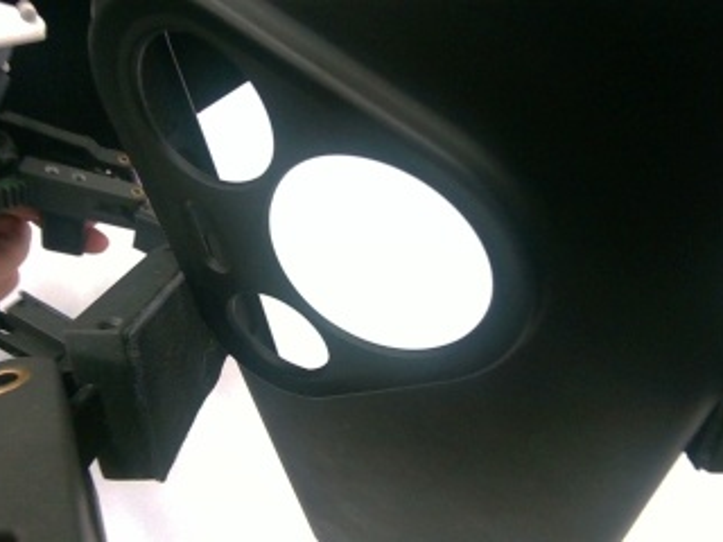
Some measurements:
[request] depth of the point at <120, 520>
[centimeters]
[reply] Approximately 25.0 centimeters.
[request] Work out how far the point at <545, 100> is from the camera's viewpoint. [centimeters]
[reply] Approximately 4.5 centimeters.
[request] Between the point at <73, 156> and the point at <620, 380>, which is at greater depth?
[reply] The point at <73, 156>.
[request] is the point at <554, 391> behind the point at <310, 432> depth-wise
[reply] No.
